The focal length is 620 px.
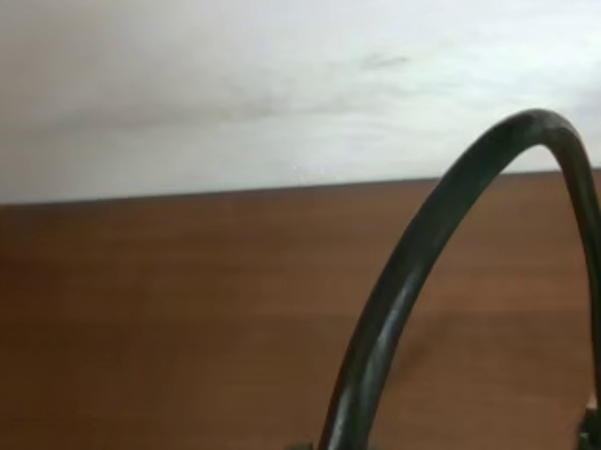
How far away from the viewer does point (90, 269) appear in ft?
2.346

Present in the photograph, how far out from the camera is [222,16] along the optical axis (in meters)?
0.497

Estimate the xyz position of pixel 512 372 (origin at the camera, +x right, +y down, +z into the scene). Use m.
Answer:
(0.188, 0.131, 0.532)

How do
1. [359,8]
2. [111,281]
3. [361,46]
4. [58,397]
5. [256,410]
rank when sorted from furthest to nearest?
[111,281]
[58,397]
[256,410]
[361,46]
[359,8]

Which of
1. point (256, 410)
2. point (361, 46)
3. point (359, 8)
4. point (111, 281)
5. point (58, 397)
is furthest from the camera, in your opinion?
point (111, 281)

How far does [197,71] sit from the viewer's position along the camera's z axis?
0.557 m

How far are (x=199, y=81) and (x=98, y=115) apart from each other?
124 millimetres

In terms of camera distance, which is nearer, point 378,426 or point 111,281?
point 378,426

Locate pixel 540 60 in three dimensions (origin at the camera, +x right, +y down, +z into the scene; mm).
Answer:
(196, -134, 497)

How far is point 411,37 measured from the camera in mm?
493

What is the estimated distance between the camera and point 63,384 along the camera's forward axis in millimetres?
648

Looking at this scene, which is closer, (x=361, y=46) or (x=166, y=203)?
(x=361, y=46)

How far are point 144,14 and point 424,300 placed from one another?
0.350 m

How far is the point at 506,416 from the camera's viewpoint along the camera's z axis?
20.24 inches

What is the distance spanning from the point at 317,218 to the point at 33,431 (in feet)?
1.185

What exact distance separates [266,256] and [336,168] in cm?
12.0

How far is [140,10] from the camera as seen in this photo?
503 mm

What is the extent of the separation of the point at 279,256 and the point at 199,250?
0.306 ft

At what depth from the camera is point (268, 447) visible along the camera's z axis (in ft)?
1.827

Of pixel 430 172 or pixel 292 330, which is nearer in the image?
pixel 292 330

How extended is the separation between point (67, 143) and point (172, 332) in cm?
22.8

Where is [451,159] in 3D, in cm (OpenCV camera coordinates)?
(15.4, -6.6, 62.6)

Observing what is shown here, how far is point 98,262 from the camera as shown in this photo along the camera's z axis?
71.7cm
